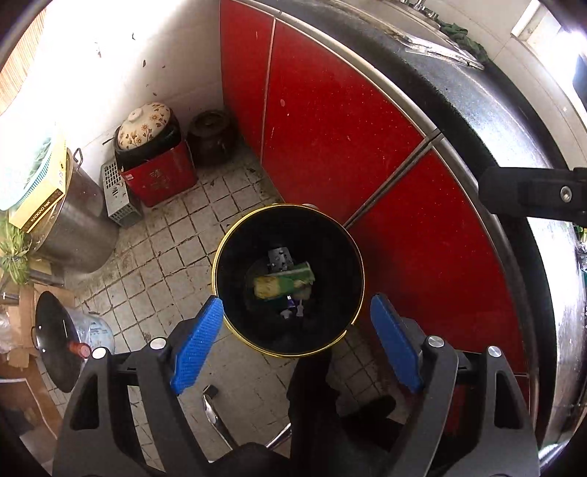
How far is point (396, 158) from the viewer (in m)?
0.279

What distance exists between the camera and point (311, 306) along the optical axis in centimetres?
54.7

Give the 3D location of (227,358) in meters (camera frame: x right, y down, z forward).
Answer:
(-0.239, 0.435, 0.717)

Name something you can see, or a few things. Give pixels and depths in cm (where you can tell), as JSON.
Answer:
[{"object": "silver blister pack", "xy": [279, 257], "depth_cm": 54.1}, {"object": "wok", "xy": [54, 337]}, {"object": "green carton", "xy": [284, 283], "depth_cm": 50.4}, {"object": "steel pot", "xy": [78, 227]}, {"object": "red box", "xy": [153, 161], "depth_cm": 63.2}]

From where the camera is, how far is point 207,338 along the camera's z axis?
90mm

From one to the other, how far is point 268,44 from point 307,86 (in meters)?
0.173

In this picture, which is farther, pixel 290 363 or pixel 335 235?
pixel 290 363

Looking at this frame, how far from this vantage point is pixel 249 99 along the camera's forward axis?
2.027 feet

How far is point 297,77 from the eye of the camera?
1.194ft

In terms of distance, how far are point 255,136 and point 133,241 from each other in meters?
0.660

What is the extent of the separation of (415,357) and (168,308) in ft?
2.894

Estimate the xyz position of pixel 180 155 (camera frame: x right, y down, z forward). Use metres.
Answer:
(-0.406, -0.297, 0.703)

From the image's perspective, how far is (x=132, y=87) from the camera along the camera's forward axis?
0.529 meters

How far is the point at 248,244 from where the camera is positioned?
43.9cm

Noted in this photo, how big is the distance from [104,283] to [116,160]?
516mm

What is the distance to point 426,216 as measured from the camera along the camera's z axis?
27.8 centimetres

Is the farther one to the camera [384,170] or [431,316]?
[431,316]

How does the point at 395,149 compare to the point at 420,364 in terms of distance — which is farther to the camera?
the point at 395,149
